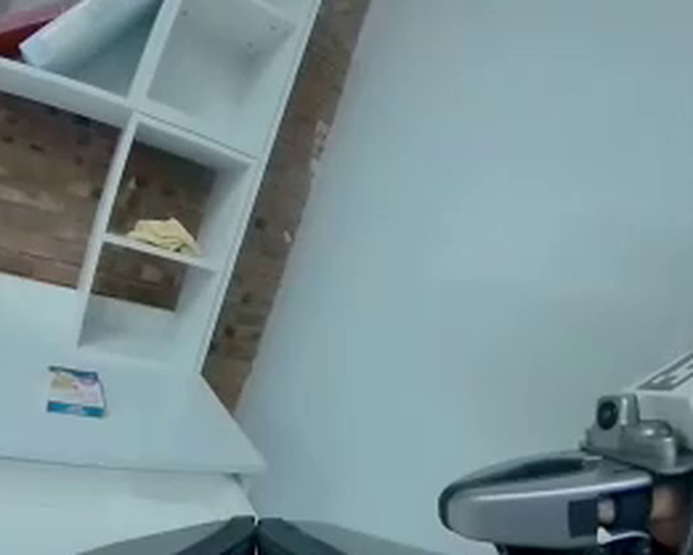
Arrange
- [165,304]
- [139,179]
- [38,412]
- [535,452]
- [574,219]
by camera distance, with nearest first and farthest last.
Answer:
[38,412], [535,452], [574,219], [139,179], [165,304]

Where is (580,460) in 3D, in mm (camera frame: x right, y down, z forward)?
(141, 102, 214)

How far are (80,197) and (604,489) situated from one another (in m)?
1.13

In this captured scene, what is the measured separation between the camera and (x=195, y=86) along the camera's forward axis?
3.137 ft

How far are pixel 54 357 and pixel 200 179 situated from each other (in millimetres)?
649

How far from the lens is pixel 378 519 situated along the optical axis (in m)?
0.77

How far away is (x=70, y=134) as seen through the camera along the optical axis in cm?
84.6

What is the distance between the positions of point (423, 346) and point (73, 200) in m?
0.93

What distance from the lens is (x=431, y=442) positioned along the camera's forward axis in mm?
744

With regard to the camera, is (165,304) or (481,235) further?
(165,304)

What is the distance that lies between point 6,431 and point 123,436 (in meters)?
0.17

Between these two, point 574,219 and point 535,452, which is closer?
point 535,452

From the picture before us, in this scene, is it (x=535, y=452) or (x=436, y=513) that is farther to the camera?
(x=436, y=513)

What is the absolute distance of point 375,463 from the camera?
2.686ft

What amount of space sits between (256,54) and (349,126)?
35.7 cm

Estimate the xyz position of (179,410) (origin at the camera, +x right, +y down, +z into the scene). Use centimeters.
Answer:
(-29.4, 23.8, 64.7)

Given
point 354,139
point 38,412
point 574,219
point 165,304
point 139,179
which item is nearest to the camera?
point 38,412

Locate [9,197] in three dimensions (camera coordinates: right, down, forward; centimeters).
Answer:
(-82.3, -22.6, 77.7)

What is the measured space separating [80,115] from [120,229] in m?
0.32

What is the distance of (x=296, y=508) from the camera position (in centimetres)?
95.0

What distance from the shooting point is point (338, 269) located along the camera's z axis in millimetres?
1096

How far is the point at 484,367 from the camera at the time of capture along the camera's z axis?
28.13 inches

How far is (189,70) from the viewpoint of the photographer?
3.087 feet
